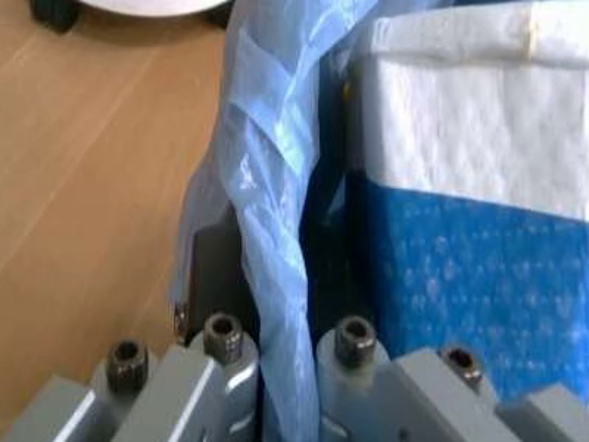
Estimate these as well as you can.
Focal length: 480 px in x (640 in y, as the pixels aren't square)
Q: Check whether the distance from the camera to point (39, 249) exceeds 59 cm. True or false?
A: False.
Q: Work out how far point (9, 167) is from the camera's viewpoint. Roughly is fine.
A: 50 cm, roughly.
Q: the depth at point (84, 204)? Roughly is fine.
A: It's about 51 cm away.
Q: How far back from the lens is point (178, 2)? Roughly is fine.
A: Estimated at 57 cm.
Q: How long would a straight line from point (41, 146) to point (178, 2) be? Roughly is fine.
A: Around 21 cm, point to point.
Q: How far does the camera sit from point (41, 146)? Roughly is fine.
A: 52 cm from the camera.
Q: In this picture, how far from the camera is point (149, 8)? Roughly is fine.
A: 56 cm.
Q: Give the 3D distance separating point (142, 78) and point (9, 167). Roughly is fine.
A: Somewhere around 19 cm.
